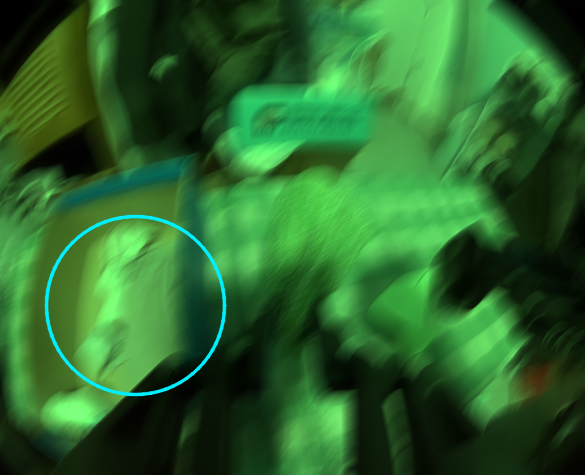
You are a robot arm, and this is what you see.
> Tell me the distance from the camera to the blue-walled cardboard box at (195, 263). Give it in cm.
Approximately 19.5 centimeters
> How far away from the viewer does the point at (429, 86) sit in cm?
Approximately 112.8 centimeters
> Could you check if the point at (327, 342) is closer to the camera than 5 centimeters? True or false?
False
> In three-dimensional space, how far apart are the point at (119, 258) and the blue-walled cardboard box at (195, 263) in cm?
Approximately 13.1 centimeters
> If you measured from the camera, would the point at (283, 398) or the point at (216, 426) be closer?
The point at (216, 426)
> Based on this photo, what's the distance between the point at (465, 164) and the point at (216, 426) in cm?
Approximately 146.8 centimeters
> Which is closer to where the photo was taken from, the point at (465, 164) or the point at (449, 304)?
The point at (449, 304)
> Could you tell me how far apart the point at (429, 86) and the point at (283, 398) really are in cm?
Approximately 197.4 centimeters
